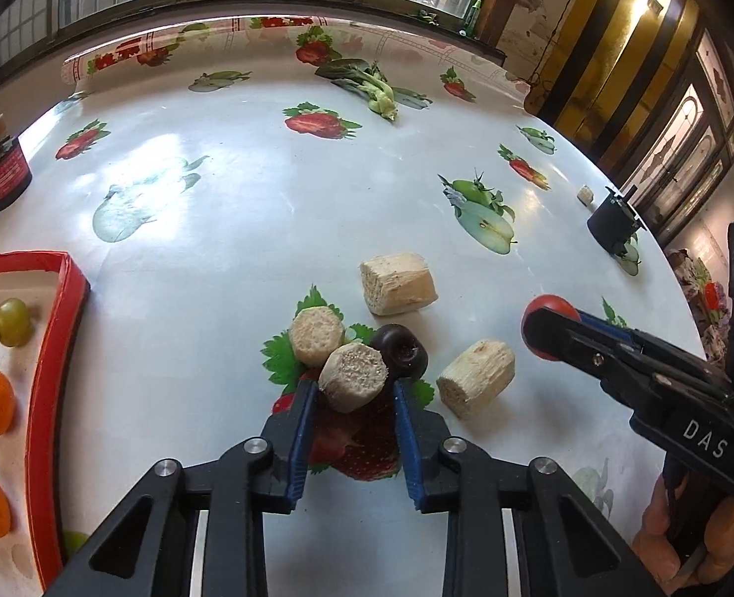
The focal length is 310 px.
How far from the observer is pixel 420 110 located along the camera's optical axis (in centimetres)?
35.2

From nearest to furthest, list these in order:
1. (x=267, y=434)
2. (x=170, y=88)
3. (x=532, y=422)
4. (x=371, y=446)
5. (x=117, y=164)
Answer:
(x=267, y=434), (x=371, y=446), (x=532, y=422), (x=117, y=164), (x=170, y=88)

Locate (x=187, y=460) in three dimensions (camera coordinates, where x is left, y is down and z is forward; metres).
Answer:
(0.072, 0.065, 0.096)

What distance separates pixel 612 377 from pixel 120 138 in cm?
40.1

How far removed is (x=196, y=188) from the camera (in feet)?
0.578

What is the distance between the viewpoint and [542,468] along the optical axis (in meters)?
0.064

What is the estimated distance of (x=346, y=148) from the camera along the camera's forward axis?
0.794 ft

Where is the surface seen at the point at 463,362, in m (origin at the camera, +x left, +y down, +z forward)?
(-0.044, 0.028, 0.131)

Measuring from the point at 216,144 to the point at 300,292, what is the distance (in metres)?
0.164

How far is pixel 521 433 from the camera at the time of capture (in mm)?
140

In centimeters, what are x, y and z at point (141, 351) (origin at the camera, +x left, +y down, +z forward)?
(10.5, 2.4, 11.3)

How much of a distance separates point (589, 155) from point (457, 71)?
3.486ft

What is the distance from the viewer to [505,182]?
0.957 feet

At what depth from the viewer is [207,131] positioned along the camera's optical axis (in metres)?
0.218

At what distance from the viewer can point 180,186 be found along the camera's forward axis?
0.174m

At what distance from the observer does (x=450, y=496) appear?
6.4 cm

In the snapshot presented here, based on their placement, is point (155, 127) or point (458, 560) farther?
point (155, 127)

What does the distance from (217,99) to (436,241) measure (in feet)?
0.952

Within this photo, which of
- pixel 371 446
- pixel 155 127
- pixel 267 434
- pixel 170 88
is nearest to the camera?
pixel 267 434

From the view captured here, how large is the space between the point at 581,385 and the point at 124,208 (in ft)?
1.112

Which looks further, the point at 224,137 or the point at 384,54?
the point at 384,54

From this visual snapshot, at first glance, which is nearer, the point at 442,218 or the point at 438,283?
the point at 438,283

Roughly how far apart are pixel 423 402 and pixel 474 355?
3.3cm
